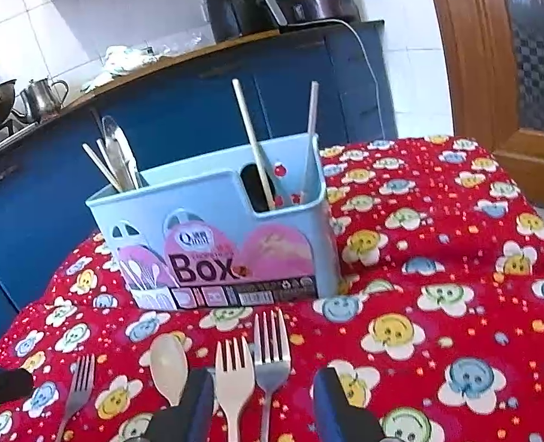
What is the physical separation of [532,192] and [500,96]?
40.6 centimetres

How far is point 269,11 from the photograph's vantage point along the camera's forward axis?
1.170 metres

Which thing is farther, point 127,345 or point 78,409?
point 127,345

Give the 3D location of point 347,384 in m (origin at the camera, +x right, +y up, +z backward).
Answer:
(0.044, -0.091, -0.190)

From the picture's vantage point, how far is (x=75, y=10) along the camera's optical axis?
104.4 cm

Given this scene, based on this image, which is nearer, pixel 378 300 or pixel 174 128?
pixel 378 300

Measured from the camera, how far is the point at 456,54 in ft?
4.019

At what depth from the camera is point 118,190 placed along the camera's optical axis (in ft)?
1.059

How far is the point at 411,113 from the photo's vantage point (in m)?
1.542

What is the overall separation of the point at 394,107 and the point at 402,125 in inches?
3.57

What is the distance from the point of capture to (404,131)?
1.607 m

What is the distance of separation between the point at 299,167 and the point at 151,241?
0.129 metres

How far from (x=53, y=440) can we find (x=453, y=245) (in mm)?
351

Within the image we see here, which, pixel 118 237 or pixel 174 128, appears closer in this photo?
pixel 118 237

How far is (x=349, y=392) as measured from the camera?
18.6 cm

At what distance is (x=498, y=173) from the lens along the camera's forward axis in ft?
1.217

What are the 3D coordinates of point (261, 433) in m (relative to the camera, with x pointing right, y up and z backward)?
(-0.005, -0.111, -0.171)
